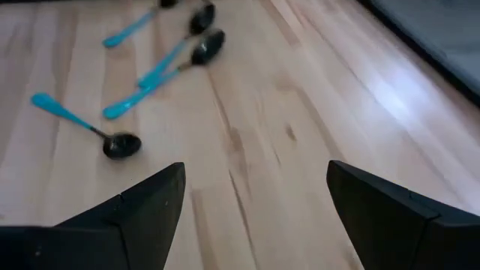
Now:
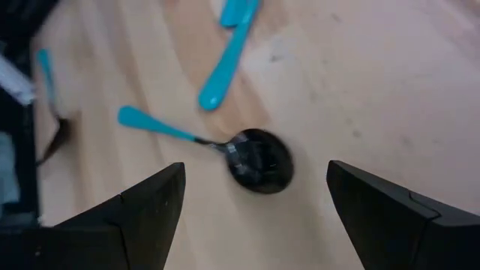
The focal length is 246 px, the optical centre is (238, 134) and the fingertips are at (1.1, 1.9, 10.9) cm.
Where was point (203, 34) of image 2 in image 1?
[125, 82]
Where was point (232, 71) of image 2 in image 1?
[130, 106]
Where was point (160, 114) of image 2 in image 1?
[71, 108]
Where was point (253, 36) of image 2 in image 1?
[150, 96]
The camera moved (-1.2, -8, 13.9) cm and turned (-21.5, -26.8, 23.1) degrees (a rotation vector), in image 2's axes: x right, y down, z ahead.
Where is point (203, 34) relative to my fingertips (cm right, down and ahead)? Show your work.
Same point in image 1: (125, 82)
Lens distortion: small
Without the rotation = (125, 82) rotated by (21.5, 26.8, -23.1) degrees = (210, 16)
Parallax in y = 16 - 34 = -18 px
Pixels from centre = 16 - 134 = -118 px
Depth = (focal length * move down - pixels from centre * move ahead) / parallax = (246 * (-8) - (-118) * 13.9) / (-18) = (-1968 - (-1640.2)) / (-18) = -327.8 / (-18) = 18.2 cm
Right of the camera = (x - centre x) * depth / focal length = (203 - 238) * 18.2 / 246 = -2.6 cm
Down from the camera = (y - centre y) * depth / focal length = (34 - 134) * 18.2 / 246 = -7.4 cm
From the fingertips = (right, down, depth) - fingertips = (-2.6, -7.4, 18.2) - (1.1, 1.9, 10.9) = (-3.7, -9.3, 7.3) cm
Between the fingers? no
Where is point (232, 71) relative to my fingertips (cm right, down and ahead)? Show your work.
Same point in image 1: (130, 106)
Lens distortion: small
Without the rotation = (130, 106) rotated by (21.5, 26.8, -23.1) degrees = (225, 36)
Parallax in y = 36 - 71 = -35 px
Pixels from centre = 36 - 134 = -98 px
Depth = (focal length * move down - pixels from centre * move ahead) / parallax = (246 * (-8) - (-98) * 13.9) / (-35) = (-1968 - (-1362.2)) / (-35) = -605.8 / (-35) = 17.3 cm
Right of the camera = (x - centre x) * depth / focal length = (232 - 238) * 17.3 / 246 = -0.4 cm
Down from the camera = (y - centre y) * depth / focal length = (71 - 134) * 17.3 / 246 = -4.4 cm
From the fingertips = (right, down, depth) - fingertips = (-0.4, -4.4, 17.3) - (1.1, 1.9, 10.9) = (-1.5, -6.3, 6.4) cm
Between the fingers? no
